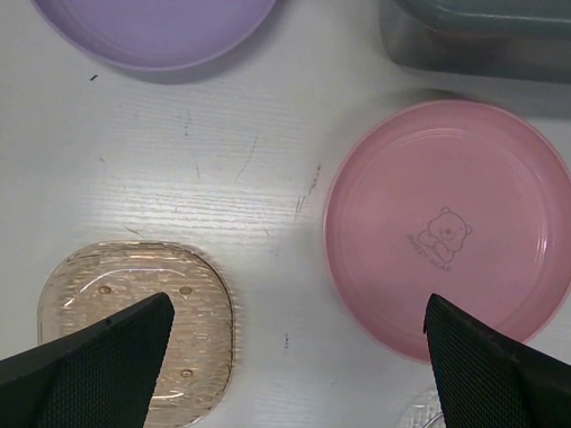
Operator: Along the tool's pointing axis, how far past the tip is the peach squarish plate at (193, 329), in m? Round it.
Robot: 0.09 m
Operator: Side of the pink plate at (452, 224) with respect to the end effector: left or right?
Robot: Right
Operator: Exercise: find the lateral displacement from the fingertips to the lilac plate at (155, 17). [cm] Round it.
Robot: 12 cm left
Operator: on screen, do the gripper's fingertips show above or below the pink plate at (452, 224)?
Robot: Below
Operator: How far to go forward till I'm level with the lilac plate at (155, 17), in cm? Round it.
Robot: 27 cm
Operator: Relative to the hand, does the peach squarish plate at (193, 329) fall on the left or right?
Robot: Left
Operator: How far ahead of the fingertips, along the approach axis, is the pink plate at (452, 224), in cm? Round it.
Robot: 16 cm
